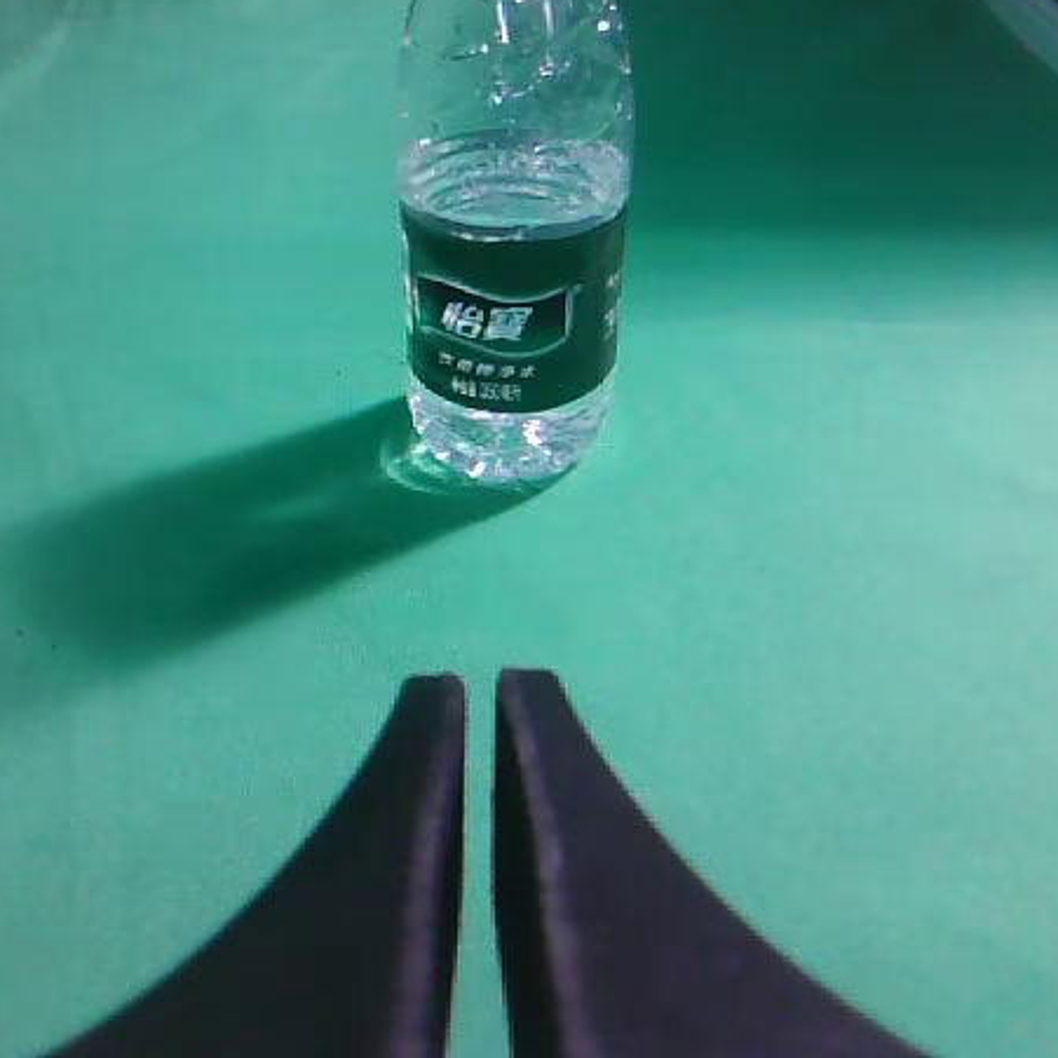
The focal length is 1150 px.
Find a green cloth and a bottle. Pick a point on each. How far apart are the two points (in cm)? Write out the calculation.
Green cloth: pixel (80, 589), depth ≈ 30.5 cm
Bottle: pixel (514, 172), depth ≈ 27.2 cm
Gap across the image ≈ 15.2 cm
Depth gap = 30.5 − 27.2 = 3.3 cm
Distance = √(gap across the image² + depth gap²) = √(15.2² + 3.3²) = 15.6 cm
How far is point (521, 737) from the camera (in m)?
0.102
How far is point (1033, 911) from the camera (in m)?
0.230
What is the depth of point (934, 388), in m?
0.364
